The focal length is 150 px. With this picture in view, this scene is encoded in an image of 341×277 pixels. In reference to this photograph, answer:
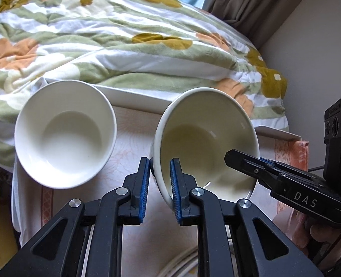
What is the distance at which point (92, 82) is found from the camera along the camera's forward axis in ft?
1.221

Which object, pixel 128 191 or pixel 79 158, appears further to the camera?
pixel 79 158

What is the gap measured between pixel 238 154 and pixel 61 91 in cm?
20.2

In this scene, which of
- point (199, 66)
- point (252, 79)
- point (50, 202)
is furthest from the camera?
point (252, 79)

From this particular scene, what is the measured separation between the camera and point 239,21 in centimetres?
87.4

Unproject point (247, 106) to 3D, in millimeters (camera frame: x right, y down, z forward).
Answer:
(355, -138, 628)

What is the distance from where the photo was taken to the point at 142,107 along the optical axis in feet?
0.683

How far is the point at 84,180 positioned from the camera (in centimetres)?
11.9

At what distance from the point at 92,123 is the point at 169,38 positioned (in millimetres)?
513

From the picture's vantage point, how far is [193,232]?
0.645ft

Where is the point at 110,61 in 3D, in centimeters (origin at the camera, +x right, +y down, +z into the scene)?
(-17.4, -22.4, 38.8)

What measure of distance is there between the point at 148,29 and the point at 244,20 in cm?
92.1

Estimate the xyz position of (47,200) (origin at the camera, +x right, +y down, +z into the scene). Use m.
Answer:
(-0.146, 0.081, 0.134)

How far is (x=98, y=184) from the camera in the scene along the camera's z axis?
0.168 m

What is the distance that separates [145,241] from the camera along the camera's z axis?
0.169 metres

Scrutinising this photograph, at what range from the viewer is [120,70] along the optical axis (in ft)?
1.353

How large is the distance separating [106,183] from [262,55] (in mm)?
1460

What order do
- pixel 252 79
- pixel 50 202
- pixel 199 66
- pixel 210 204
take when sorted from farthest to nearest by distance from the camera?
pixel 252 79 > pixel 199 66 > pixel 50 202 > pixel 210 204

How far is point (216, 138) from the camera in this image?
0.554 ft

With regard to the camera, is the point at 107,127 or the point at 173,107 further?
the point at 107,127

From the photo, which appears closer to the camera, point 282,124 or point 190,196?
point 190,196

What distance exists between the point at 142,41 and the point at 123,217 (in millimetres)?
576

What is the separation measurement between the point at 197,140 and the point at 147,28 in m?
0.592
